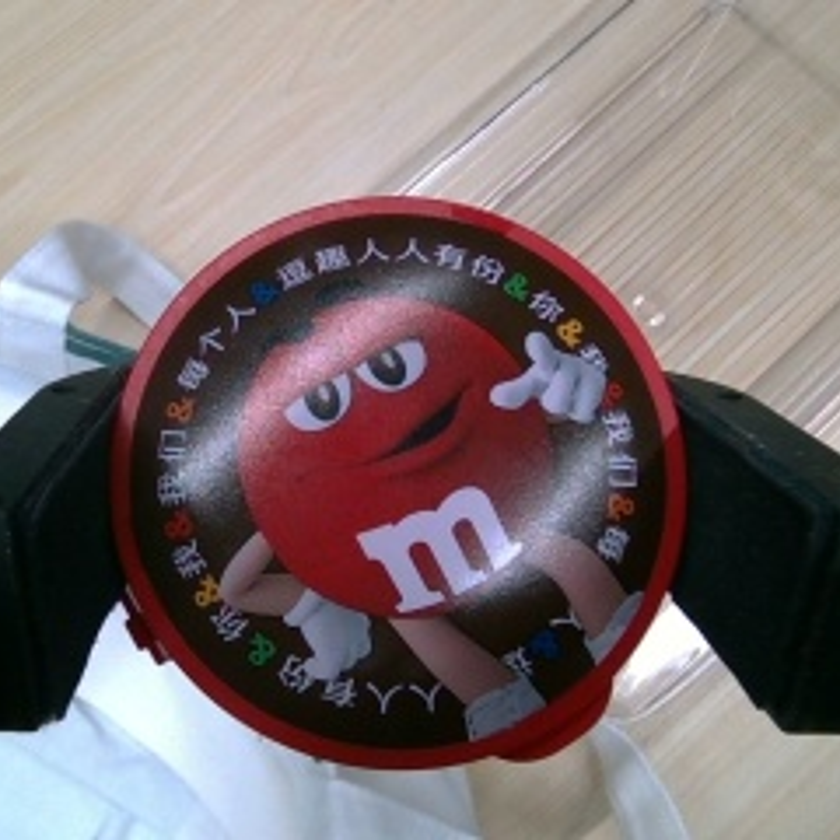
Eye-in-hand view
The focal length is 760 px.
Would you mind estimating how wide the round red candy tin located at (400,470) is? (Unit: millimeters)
Around 64 millimeters.

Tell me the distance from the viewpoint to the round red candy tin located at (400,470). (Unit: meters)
Around 0.085 meters.

